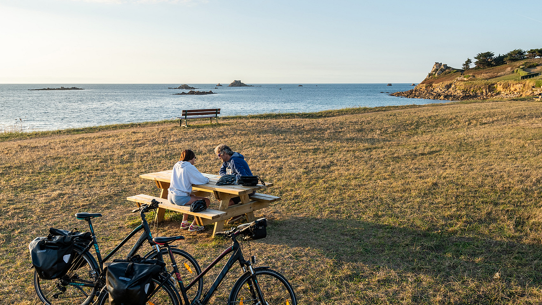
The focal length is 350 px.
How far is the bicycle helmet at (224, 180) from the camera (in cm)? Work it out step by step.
Opposite edges: (217, 181), (236, 180)
Actual size ≈ 32.6 cm
Apparent size = √((236 − 217)² + (181 − 180)²) = 19 px
Depth = focal length × actual size / apparent size = 350 × 32.6 / 19 = 600.5 cm
